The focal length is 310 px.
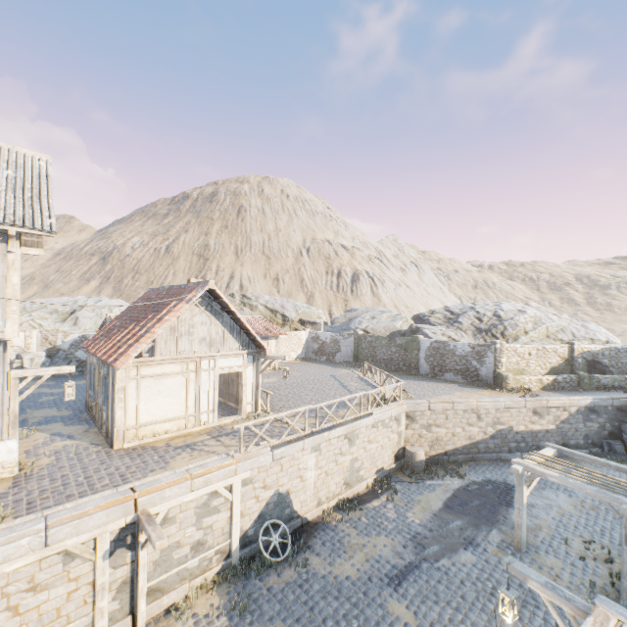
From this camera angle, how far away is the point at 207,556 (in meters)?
9.48

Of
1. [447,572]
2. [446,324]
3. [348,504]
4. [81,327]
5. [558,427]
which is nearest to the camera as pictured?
[447,572]

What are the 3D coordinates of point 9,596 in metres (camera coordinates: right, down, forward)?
(-6.32, 5.87, 6.51)

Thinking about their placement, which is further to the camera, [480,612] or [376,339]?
[376,339]

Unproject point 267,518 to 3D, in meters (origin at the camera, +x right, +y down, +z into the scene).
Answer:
(-1.60, 7.21, 11.02)

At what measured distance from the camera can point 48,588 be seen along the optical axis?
6.95 metres

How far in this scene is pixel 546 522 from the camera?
41.1ft

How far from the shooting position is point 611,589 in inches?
374

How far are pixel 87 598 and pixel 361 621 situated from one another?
22.5 feet

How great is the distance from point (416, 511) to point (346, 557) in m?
4.09

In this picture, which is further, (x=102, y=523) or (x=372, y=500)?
(x=372, y=500)

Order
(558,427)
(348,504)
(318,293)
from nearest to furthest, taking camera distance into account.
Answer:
(348,504) → (558,427) → (318,293)

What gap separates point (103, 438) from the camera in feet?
38.7

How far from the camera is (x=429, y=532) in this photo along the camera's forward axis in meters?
11.8

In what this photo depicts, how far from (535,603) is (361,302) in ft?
164

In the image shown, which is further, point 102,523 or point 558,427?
point 558,427

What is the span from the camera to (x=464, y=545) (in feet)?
36.8

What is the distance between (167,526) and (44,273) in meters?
80.1

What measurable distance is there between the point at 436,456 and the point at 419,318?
1912cm

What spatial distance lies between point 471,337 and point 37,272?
84070 millimetres

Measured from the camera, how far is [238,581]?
9492 millimetres

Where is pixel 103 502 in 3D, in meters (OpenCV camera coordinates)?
(-5.15, 4.62, 7.68)

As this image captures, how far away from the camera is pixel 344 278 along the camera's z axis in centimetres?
6275
